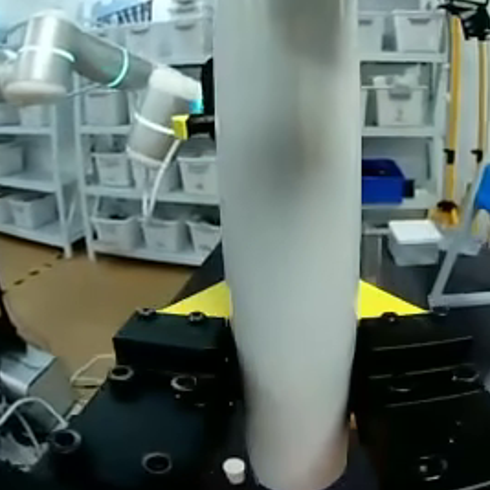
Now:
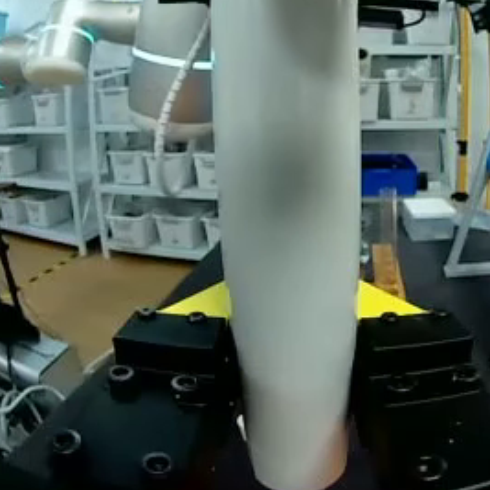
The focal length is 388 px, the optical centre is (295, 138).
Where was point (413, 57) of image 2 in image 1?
[402, 64]
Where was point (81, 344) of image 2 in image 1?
[68, 355]
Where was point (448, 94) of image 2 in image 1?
[436, 102]
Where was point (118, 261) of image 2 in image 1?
[103, 263]
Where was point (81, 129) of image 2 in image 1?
[66, 130]
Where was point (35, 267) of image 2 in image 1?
[21, 269]
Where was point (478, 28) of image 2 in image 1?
[468, 35]
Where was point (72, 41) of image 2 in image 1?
[50, 62]
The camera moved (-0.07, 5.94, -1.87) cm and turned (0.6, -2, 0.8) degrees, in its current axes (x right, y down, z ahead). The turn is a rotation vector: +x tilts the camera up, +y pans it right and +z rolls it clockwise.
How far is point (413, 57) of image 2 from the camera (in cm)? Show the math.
In image 1: (402, 64)
Lens distortion: too large to triangulate
Depth ≈ 217.4 cm
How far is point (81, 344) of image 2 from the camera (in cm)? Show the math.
In image 1: (68, 355)
Lens distortion: too large to triangulate
Depth ≈ 142.9 cm
